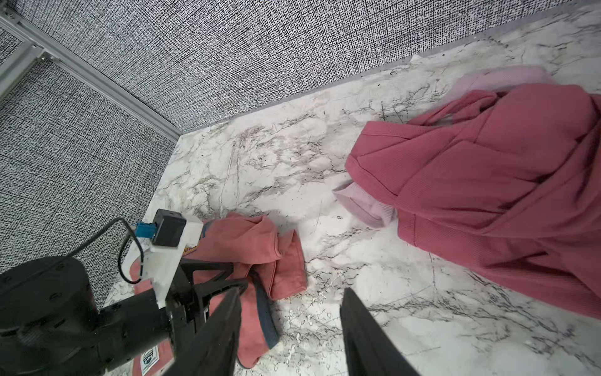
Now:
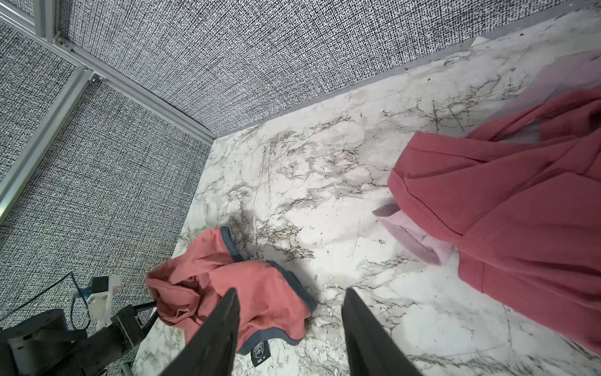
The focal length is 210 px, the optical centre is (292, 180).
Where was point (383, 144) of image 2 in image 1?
[342, 136]
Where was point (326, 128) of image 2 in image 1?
[294, 124]
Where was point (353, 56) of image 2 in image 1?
[318, 62]
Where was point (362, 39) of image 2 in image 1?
[326, 47]
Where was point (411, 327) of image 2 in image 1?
[362, 285]
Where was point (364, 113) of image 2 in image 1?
[327, 111]
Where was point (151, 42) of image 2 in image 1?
[117, 26]
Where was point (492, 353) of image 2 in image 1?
[422, 294]
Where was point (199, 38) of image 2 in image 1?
[172, 28]
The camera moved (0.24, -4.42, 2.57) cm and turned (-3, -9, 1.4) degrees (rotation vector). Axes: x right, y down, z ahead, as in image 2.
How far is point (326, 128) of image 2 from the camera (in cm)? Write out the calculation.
In image 1: (294, 124)
Lens distortion: small
Corrected for the turn = (294, 124) rotated by (3, 9, -1.4) degrees = (326, 111)
Parallax in y = 111 − 128 = -17 px
Pixels from centre = 111 − 180 = -69 px
Depth = (focal length × move down − pixels from centre × move ahead) ÷ parallax = (210 × (-4.42) − (-69) × 2.57) ÷ (-17) = (-928.2 − (-177.33)) ÷ (-17) = -750.87 ÷ (-17) = 44.2 cm
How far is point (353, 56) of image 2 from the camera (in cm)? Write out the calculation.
In image 1: (318, 62)
Lens distortion: small, but non-square pixels can throw off triangulation
Depth ≈ 41.3 cm
